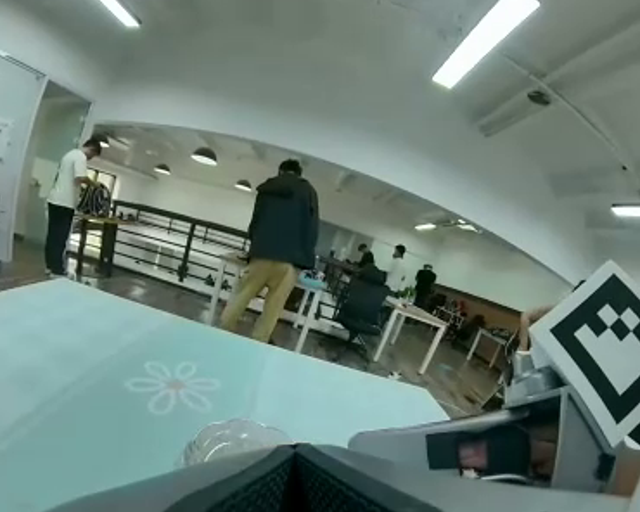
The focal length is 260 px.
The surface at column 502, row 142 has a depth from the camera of 3.3 meters.
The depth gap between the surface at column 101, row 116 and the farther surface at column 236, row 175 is 2.3 meters.
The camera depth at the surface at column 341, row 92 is 3.1 meters.
